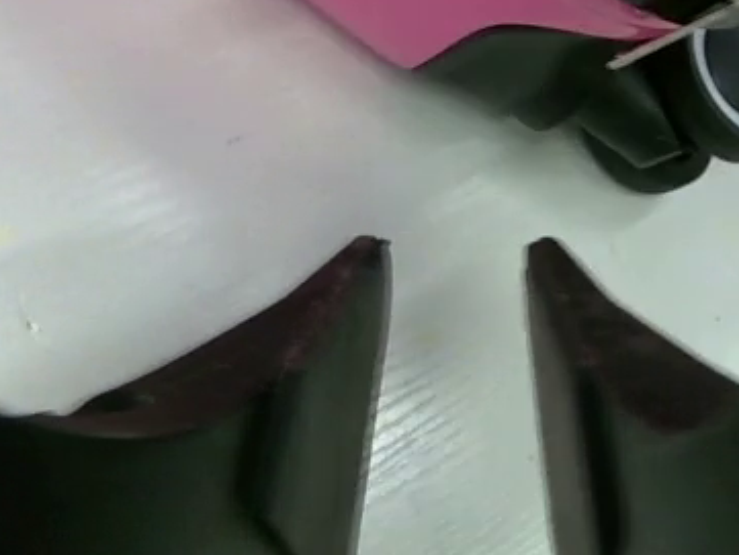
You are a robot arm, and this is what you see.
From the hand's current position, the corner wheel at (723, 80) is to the right.
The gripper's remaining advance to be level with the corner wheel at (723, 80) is 7.7 cm.
